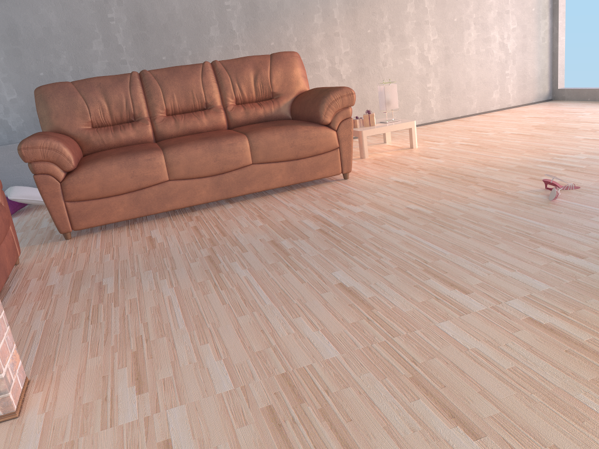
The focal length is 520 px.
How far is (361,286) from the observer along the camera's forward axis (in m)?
2.00

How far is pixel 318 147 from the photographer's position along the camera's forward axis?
3604mm

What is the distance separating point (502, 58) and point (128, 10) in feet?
13.4

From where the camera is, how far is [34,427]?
142 cm

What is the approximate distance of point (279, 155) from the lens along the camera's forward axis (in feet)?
11.6

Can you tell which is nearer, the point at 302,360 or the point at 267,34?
the point at 302,360

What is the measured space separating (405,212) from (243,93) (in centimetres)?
187

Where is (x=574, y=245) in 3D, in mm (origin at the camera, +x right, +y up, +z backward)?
(1109, -86, -2090)

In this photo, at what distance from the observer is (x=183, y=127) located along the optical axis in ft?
12.6

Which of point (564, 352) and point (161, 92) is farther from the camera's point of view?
point (161, 92)

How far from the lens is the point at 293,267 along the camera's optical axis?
2287 mm

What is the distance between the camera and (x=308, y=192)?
3580 mm

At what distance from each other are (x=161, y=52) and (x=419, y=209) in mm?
3099

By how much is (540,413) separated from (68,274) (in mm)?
2233

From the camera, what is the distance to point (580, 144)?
3.83 metres

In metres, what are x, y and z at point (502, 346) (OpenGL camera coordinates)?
(0.58, -0.35, -1.49)

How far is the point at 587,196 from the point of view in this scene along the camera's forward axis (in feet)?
8.74

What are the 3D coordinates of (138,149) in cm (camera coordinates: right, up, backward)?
(-105, 49, -340)

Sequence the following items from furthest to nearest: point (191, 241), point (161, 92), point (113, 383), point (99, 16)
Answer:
point (99, 16), point (161, 92), point (191, 241), point (113, 383)

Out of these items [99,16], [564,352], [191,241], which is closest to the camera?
[564,352]

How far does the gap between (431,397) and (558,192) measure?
1.79 meters

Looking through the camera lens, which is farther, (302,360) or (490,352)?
(302,360)

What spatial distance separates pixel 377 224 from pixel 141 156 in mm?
1572
